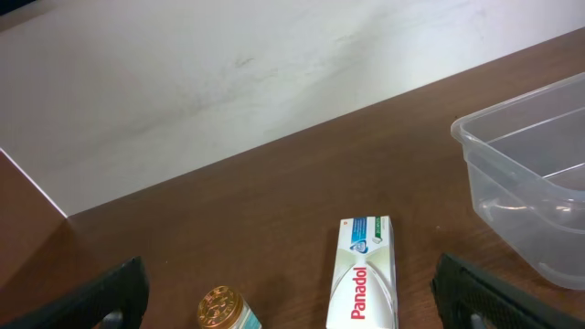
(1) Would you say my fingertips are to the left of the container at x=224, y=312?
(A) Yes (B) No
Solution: (B)
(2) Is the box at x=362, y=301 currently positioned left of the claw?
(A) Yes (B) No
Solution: (B)
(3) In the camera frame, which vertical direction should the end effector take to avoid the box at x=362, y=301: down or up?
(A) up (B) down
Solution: (A)
